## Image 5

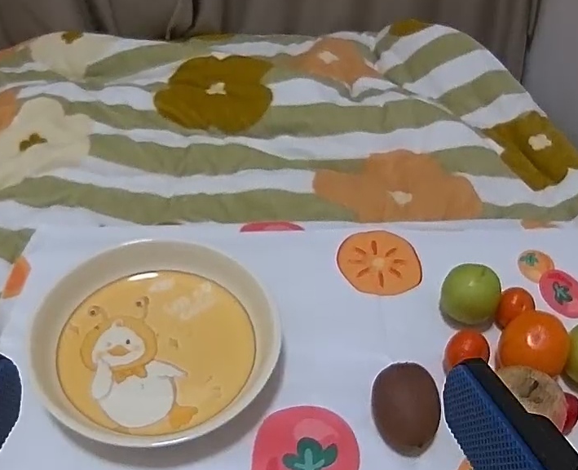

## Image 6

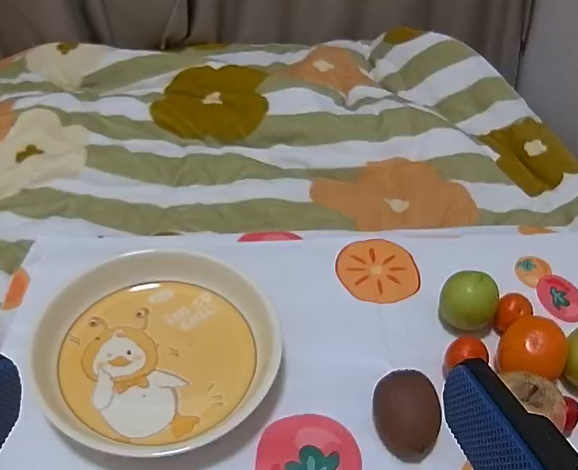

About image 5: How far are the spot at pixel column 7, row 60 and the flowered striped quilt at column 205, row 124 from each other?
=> Roughly 30.1 in in a straight line.
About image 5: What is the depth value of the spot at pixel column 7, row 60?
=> Approximately 49.2 in.
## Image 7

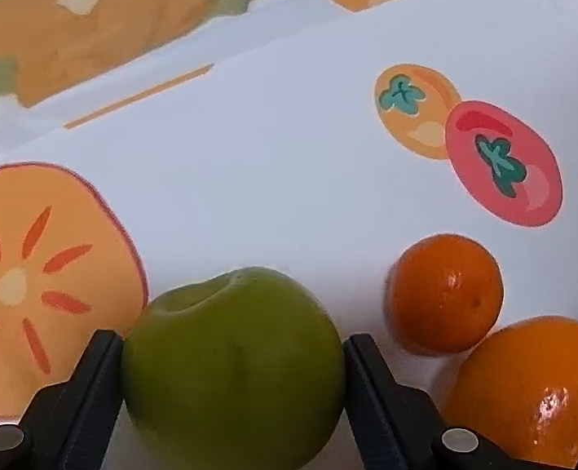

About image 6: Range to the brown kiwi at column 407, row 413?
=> 13.0 in or so.
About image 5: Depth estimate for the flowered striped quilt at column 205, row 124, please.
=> 38.8 in from the camera.
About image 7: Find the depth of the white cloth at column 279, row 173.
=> The camera is 7.0 in from the white cloth at column 279, row 173.
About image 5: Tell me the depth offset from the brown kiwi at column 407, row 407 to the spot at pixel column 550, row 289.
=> By about 5.1 in.
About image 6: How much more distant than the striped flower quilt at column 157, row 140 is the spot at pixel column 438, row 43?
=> The spot at pixel column 438, row 43 sits 7.5 in further back.
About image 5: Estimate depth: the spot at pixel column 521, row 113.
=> Around 40.7 in.
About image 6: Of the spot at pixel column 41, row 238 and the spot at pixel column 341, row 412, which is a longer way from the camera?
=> The spot at pixel column 41, row 238 is more distant.
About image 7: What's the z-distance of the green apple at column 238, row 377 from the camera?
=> 3.7 in.
